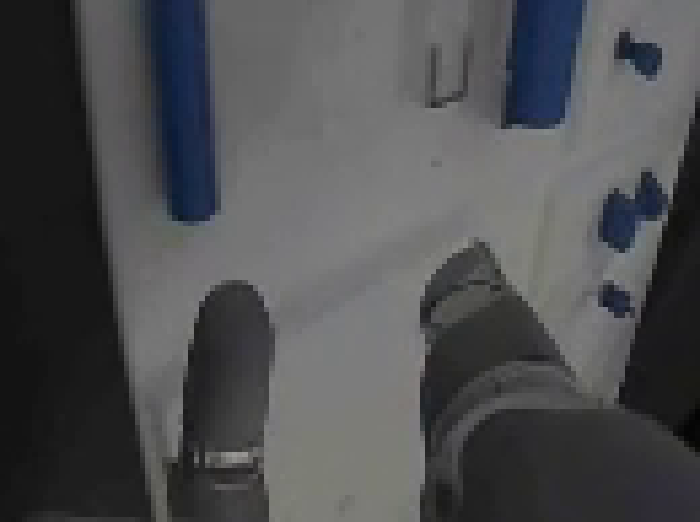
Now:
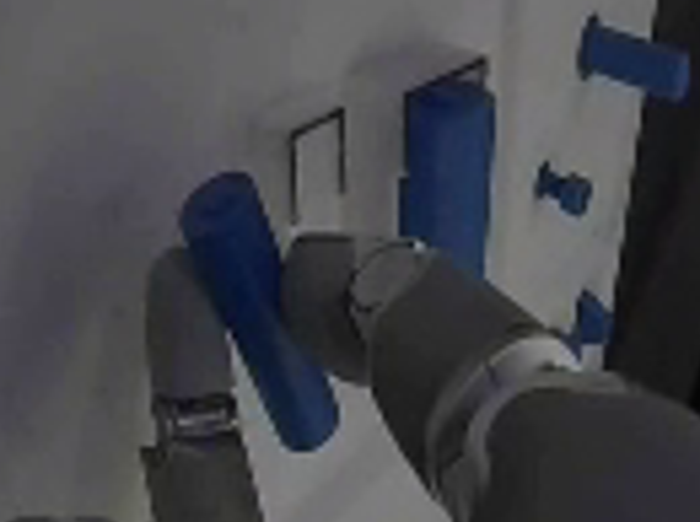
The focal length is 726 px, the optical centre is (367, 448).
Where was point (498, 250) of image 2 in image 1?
[579, 93]
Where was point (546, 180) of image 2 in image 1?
[626, 44]
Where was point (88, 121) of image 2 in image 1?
out of view
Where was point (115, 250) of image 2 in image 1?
out of view
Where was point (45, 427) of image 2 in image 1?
[241, 60]
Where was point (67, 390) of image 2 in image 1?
[261, 38]
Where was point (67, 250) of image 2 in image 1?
out of view
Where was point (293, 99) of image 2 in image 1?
out of view
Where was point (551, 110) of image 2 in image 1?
out of view
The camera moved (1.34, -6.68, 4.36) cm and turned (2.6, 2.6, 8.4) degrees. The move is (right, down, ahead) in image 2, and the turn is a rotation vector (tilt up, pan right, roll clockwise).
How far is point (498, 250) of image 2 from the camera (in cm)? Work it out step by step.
Match in image 1: (579, 93)
Lens distortion: too large to triangulate
Depth by eye ≈ 26.8 cm
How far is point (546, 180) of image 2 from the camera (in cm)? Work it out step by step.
Match in image 1: (626, 44)
Lens distortion: too large to triangulate
Depth by eye ≈ 27.2 cm
